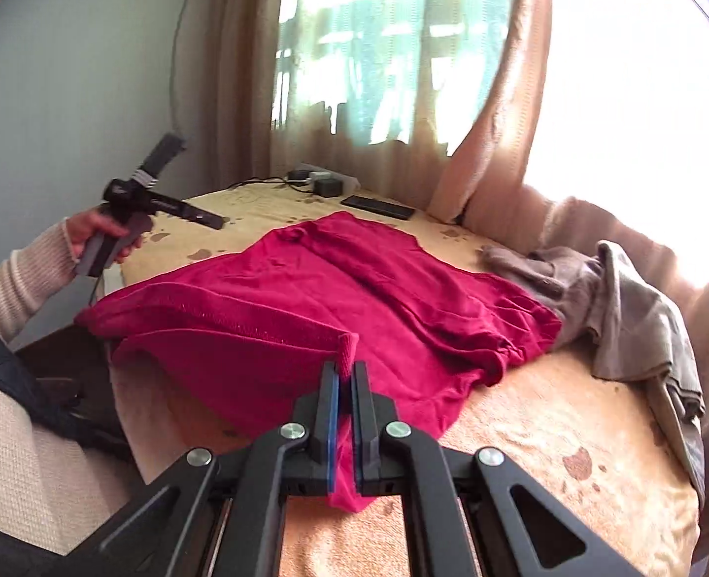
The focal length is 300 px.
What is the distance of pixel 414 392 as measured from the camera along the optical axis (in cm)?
26.2

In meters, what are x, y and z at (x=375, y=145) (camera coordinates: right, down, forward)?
(0.057, -0.371, 0.725)

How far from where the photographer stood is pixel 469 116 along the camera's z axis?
521mm

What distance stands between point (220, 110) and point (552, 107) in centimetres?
113.4

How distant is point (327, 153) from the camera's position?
2.882ft

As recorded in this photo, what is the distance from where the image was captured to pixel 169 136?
287 millimetres

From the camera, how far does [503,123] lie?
426mm

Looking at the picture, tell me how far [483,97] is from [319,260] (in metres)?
0.461

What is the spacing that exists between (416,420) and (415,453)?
0.580 ft

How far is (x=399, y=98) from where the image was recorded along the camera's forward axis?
0.644 m

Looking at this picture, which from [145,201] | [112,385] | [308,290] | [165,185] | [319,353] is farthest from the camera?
[165,185]

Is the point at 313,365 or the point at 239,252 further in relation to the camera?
the point at 239,252

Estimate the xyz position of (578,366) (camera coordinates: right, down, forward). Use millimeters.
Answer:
(289, 99, 303)

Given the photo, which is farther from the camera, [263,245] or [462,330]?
[263,245]

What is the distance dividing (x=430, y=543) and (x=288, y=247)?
46.9cm

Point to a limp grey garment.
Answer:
[620, 312]

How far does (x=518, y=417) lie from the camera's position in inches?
9.58

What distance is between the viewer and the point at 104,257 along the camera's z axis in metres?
0.286
